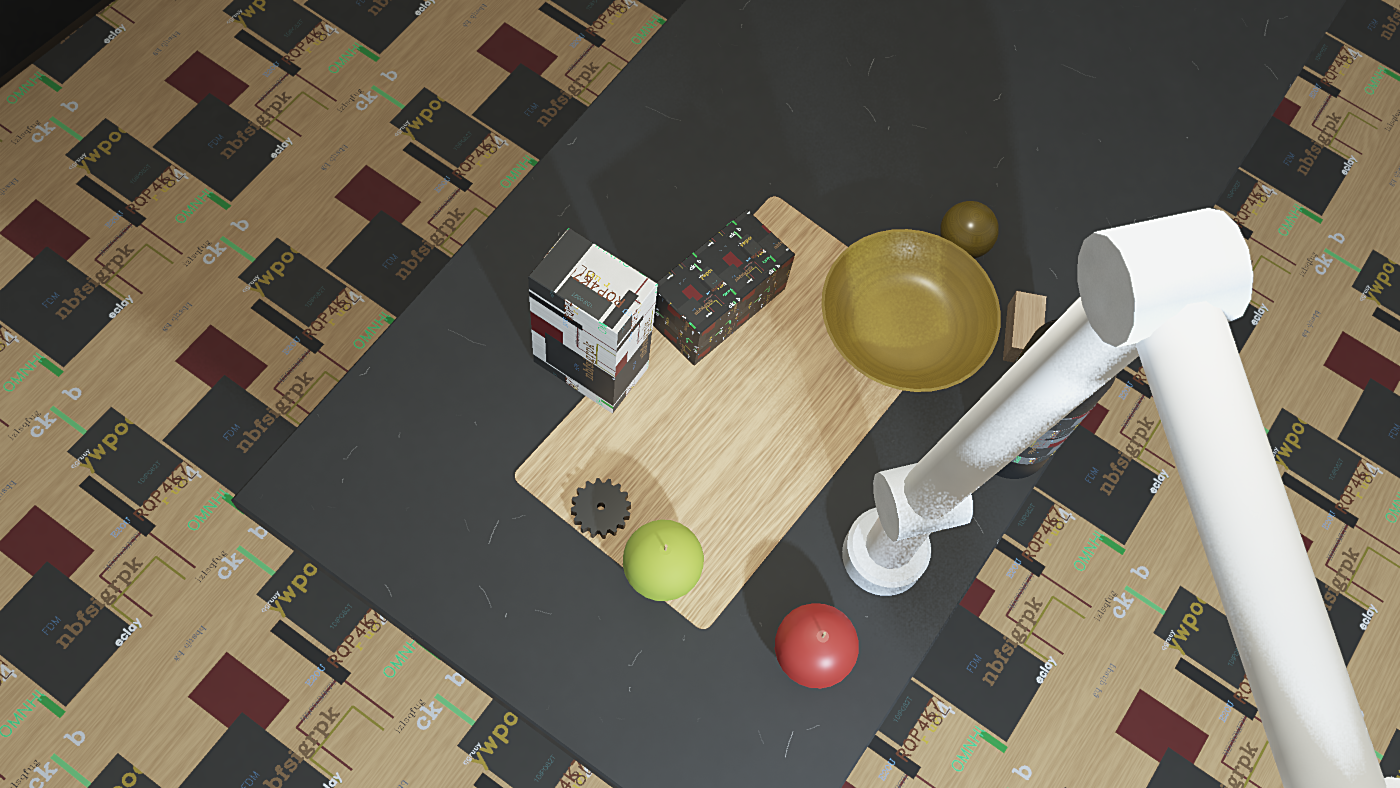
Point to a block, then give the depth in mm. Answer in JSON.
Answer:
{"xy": [1022, 322], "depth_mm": 1362}

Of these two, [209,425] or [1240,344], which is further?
[1240,344]

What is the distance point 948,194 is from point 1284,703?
0.858m

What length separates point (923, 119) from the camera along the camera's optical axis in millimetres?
1482

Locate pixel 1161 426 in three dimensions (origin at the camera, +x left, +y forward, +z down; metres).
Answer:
(-0.667, 2.058, 0.047)

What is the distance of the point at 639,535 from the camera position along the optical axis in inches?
48.07

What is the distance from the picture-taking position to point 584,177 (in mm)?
1422

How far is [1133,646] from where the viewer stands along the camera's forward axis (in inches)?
75.80

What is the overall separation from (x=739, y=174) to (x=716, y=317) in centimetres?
21.4

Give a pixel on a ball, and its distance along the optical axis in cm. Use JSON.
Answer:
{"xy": [970, 227], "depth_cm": 137.3}

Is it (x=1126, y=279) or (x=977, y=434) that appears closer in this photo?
(x=1126, y=279)

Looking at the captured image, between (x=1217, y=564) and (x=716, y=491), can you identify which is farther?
(x=716, y=491)

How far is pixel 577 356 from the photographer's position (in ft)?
4.128

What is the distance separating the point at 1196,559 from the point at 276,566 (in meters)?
1.252

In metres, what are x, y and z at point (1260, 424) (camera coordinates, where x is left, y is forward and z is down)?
(-0.267, 0.679, 0.015)

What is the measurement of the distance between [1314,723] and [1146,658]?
131.8cm

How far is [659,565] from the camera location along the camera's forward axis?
1.204 m

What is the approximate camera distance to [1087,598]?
1947mm

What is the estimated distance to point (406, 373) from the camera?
52.13 inches
